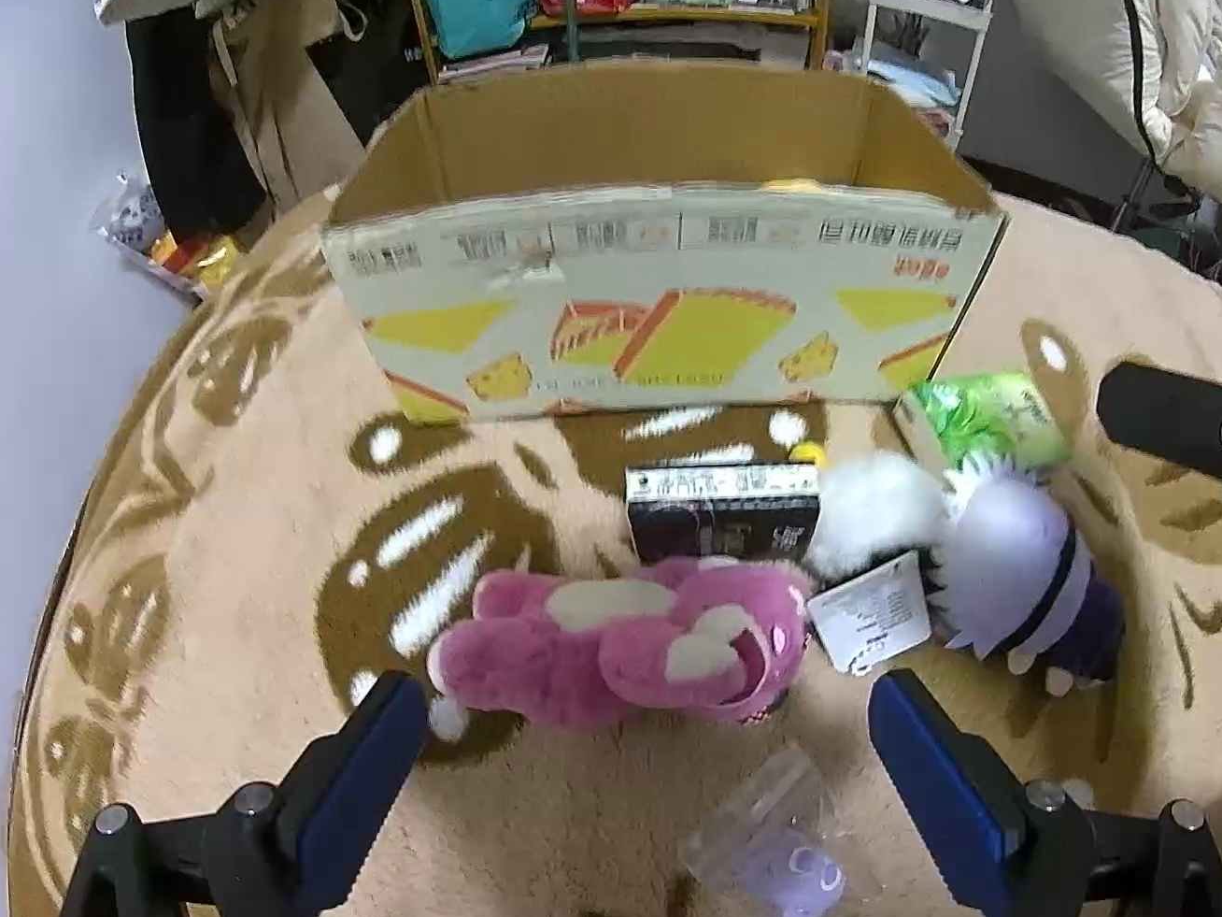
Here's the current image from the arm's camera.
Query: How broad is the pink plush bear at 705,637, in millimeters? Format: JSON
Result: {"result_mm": 44}
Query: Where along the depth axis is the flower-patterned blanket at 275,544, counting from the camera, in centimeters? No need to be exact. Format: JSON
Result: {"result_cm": 23}
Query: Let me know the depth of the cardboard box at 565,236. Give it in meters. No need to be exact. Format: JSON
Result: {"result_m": 0.16}
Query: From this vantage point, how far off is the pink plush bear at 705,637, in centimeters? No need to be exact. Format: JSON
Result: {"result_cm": 15}
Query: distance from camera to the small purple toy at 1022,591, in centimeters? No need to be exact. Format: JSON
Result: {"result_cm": 18}
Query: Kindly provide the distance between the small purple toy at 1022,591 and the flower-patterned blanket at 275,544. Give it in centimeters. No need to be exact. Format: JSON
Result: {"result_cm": 32}
